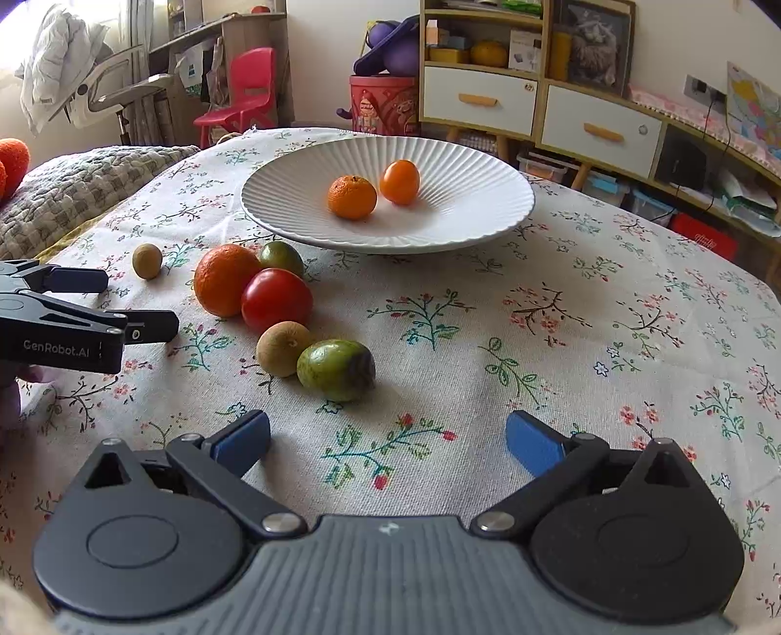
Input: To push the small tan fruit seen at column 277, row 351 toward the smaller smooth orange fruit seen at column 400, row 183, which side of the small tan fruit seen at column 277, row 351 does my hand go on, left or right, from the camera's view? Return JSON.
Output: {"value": "left"}
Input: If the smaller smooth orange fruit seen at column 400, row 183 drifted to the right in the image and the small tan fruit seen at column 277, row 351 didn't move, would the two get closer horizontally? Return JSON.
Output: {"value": "no"}
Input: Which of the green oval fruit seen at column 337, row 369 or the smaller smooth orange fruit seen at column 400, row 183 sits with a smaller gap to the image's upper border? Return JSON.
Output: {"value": "the smaller smooth orange fruit"}
